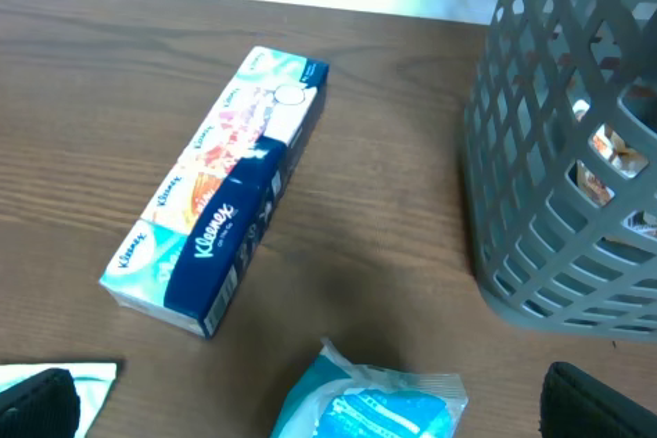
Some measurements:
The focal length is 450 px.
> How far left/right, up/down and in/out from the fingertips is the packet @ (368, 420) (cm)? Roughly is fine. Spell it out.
Four centimetres right, then twelve centimetres down, then ten centimetres forward.
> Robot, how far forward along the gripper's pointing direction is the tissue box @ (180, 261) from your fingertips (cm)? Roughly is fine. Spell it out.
Nineteen centimetres.
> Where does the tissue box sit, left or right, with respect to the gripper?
Left.
